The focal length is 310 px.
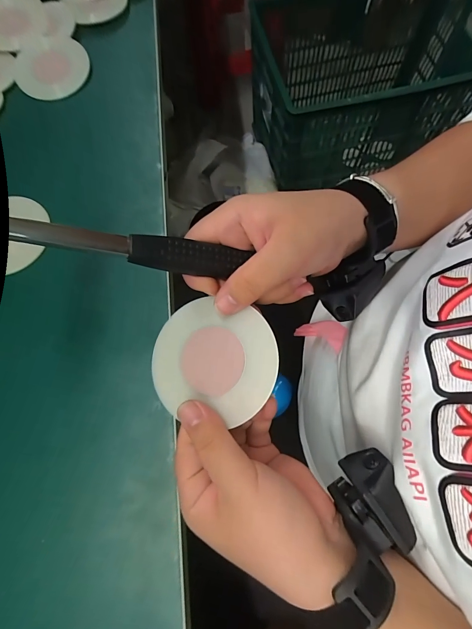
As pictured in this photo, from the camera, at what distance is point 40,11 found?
0.386m

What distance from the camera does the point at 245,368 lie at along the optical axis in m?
0.201

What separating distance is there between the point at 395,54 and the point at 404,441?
1440 mm

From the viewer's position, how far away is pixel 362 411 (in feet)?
0.818

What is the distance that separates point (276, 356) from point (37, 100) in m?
0.416

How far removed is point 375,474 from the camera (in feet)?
0.633

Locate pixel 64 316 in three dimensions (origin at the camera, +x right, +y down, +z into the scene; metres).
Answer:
(-0.201, 0.002, 0.364)

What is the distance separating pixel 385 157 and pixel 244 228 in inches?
41.03

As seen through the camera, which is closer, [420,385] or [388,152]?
[420,385]

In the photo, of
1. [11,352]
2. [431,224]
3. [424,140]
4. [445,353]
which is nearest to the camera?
[445,353]

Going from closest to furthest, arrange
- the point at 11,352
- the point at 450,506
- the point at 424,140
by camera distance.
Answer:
the point at 450,506 → the point at 11,352 → the point at 424,140

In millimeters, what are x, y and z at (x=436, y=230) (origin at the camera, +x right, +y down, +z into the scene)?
(177, -74, 270)

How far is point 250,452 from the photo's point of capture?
0.735 ft

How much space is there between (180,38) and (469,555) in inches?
54.16

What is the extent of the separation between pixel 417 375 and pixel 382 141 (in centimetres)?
101.1

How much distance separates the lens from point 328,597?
16.5cm

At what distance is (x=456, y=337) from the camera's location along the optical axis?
0.186m

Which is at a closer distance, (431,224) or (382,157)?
(431,224)

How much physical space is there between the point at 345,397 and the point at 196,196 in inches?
32.28

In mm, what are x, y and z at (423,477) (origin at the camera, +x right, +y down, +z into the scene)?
(109, 95, 177)

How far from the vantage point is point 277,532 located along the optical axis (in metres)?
0.170

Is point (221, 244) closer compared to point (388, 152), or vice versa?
point (221, 244)

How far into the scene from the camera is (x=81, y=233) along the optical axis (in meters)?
0.171
